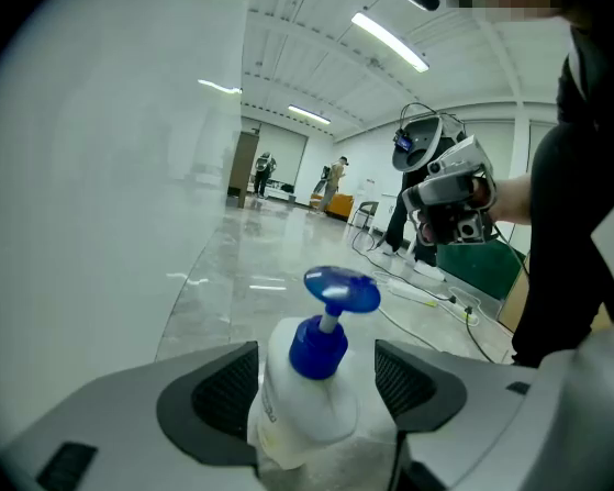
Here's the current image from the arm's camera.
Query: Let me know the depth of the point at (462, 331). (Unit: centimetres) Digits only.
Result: 39.2
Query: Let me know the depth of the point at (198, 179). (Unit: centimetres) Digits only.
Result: 34.9
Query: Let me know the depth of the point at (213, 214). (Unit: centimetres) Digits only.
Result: 66.8
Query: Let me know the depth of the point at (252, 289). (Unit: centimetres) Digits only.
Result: 39.2
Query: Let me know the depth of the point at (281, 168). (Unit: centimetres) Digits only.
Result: 585.0
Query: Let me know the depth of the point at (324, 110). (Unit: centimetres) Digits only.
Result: 388.8
